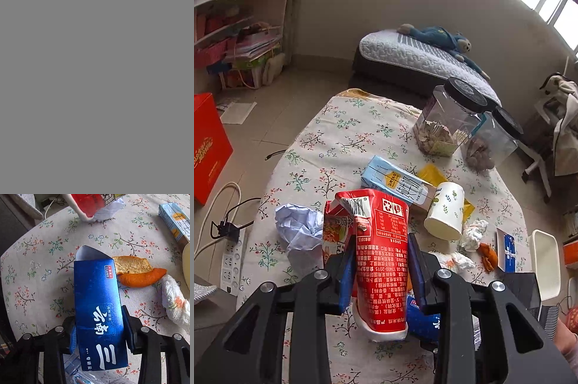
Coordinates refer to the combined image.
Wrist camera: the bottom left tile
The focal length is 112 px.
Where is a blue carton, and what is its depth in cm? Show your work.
Location: (99, 307)
Opposite edges: (75, 317), (121, 311)
Size in pixels = sqrt((121 - 75)**2 + (317 - 311)**2) = 46 px
Real size ~ 4.0 cm
Distance = focal length * real size / size in pixels = 112 * 4.0 / 46 = 9.7 cm
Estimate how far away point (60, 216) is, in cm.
21.4
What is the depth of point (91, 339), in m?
0.083
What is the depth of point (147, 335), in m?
0.070
